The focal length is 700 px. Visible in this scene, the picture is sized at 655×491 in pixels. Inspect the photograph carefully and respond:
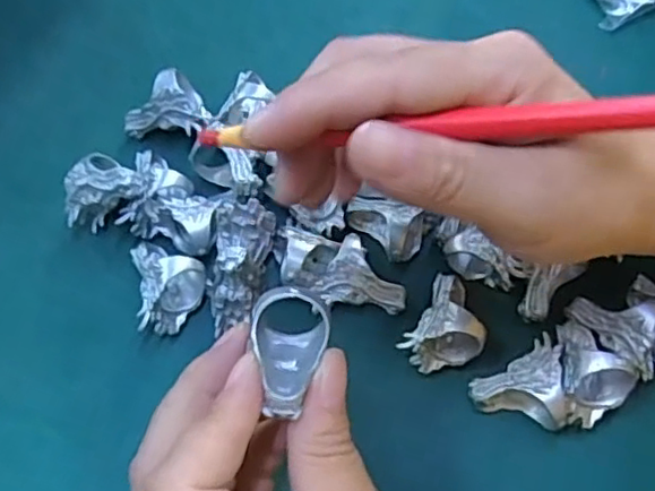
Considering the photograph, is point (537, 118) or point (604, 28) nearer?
point (537, 118)

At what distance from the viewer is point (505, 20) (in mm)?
357

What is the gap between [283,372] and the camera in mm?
217

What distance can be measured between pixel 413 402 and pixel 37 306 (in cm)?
16.9

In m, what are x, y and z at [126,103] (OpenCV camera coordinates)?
(-0.099, -0.070, 0.349)

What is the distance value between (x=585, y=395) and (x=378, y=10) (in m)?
0.22

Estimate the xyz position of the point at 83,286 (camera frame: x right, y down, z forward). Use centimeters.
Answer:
(-10.8, 1.8, 31.5)

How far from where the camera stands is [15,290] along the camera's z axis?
1.038 feet

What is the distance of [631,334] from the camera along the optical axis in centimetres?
26.8

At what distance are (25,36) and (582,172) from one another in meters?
0.31

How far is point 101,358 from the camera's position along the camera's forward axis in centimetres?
30.3

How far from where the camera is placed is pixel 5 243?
0.32 meters

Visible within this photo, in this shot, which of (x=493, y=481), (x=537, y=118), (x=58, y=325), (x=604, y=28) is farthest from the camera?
(x=604, y=28)

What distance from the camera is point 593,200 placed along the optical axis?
0.642 feet

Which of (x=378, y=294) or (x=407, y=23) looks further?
(x=407, y=23)

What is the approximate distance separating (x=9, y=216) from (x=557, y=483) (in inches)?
10.42

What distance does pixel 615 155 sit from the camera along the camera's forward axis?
0.651 feet

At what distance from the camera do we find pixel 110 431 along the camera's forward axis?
0.29 metres

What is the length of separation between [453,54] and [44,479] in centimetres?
22.4

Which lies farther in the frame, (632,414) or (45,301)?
(45,301)

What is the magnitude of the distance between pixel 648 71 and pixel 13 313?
12.65 inches

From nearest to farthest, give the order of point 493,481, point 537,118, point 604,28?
point 537,118 < point 493,481 < point 604,28

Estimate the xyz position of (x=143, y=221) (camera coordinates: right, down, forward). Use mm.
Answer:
(-81, -11, 310)
